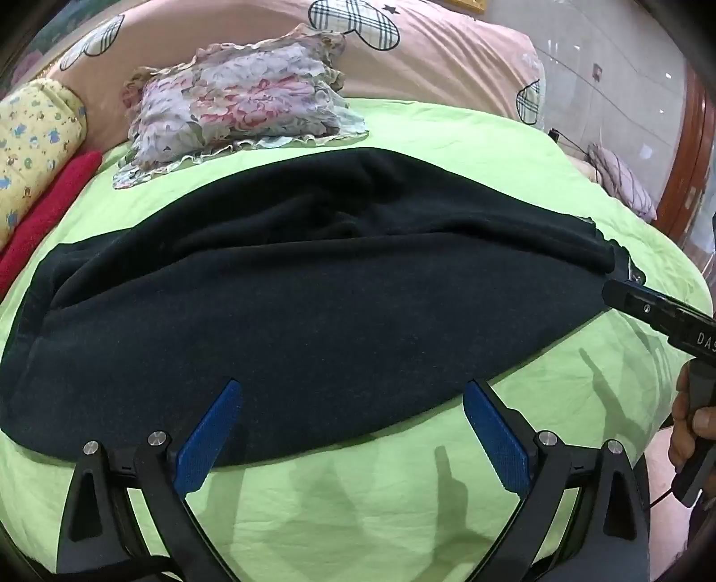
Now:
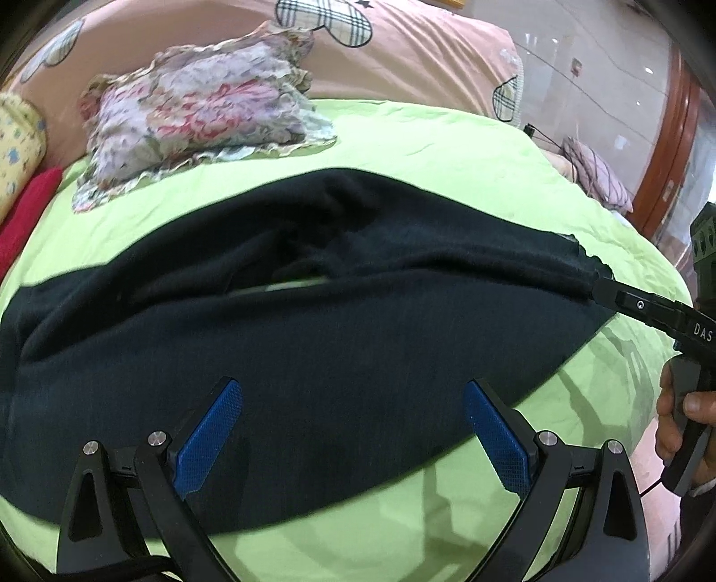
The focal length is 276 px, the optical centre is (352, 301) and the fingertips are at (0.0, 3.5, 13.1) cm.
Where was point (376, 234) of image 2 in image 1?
[404, 206]
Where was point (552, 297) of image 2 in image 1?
[569, 267]
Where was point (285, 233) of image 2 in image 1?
[317, 200]
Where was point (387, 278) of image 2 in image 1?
[412, 238]
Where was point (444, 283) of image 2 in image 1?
[466, 245]
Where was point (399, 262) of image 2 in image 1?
[425, 227]
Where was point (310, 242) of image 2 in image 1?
[342, 210]
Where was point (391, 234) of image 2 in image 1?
[418, 206]
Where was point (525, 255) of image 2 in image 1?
[542, 227]
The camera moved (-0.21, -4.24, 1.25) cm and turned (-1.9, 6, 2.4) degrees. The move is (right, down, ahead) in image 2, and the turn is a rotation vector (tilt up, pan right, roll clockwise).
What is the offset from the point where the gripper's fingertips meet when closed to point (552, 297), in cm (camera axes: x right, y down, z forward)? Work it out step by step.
Same point in image 1: (569, 267)
Lens distortion: too large to triangulate
Depth ≈ 20.2 cm
Right of the camera ≈ 18.1 cm
Down from the camera ≈ -0.3 cm
Offset = (right, down, depth) − fingertips = (18.1, -0.3, 20.2) − (0.0, 3.5, 13.1) = (18.1, -3.8, 7.1) cm
Between the fingers? no
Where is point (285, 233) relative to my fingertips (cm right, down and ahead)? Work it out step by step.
Same point in image 1: (317, 200)
Lens distortion: too large to triangulate
Depth ≈ 21.4 cm
Right of the camera ≈ -5.4 cm
Down from the camera ≈ -5.5 cm
Offset = (right, down, depth) − fingertips = (-5.4, -5.5, 21.4) − (0.0, 3.5, 13.1) = (-5.4, -9.0, 8.3) cm
Between the fingers? no
